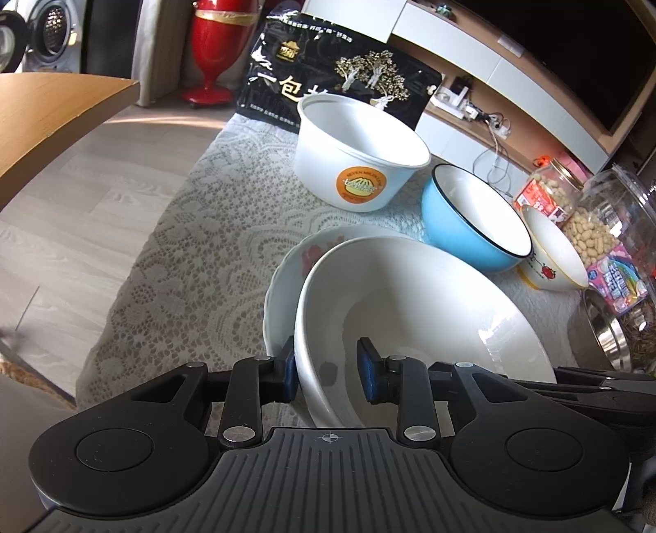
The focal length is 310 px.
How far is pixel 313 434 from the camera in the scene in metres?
0.06

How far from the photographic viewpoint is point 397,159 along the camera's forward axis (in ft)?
1.10

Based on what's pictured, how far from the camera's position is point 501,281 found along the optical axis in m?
0.35

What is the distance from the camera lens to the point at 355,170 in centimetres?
26.4

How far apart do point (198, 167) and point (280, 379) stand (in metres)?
0.26

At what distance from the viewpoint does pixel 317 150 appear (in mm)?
264

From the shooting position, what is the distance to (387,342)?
183mm

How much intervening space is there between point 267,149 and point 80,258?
592 mm

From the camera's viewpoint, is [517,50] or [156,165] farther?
[517,50]

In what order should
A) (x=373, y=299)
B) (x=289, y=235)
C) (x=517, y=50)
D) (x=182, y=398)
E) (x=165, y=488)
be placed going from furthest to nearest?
(x=517, y=50)
(x=289, y=235)
(x=373, y=299)
(x=182, y=398)
(x=165, y=488)

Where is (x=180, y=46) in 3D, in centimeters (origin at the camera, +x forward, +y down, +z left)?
(101.3, -104.2, 69.3)

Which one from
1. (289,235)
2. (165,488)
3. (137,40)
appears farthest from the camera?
(137,40)

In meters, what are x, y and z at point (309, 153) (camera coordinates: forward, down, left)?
(0.274, -0.110, 0.018)

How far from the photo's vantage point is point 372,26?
1.15m

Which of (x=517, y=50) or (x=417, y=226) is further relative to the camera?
(x=517, y=50)

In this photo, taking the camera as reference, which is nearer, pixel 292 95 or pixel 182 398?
pixel 182 398

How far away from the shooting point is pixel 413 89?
33.1 cm

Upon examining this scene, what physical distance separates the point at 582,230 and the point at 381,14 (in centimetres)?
135.2

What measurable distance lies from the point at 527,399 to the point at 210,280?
0.20 meters

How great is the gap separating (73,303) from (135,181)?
0.44 meters

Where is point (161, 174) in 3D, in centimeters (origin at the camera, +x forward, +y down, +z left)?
(83.4, -30.4, 53.1)

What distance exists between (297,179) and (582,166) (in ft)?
7.60

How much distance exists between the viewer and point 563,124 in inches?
53.00
